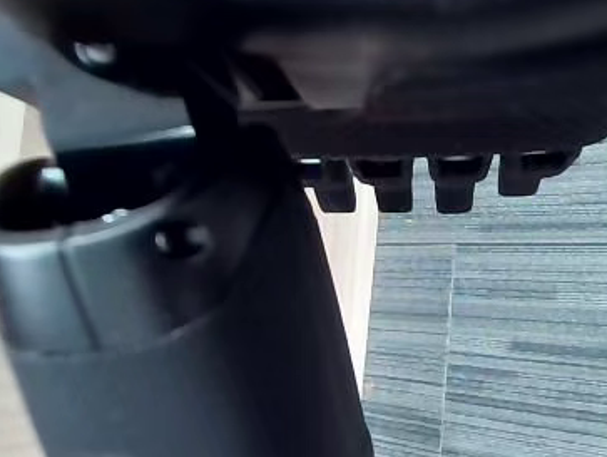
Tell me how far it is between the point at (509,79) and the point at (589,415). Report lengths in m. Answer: About 0.577 m.
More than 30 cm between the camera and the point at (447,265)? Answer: yep
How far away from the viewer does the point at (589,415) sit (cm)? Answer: 49.9 cm from the camera.
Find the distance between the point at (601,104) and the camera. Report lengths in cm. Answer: I'd estimate 5.7 cm.
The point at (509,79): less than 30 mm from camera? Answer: nope
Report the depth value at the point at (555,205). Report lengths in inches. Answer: I'd estimate 22.4 in.
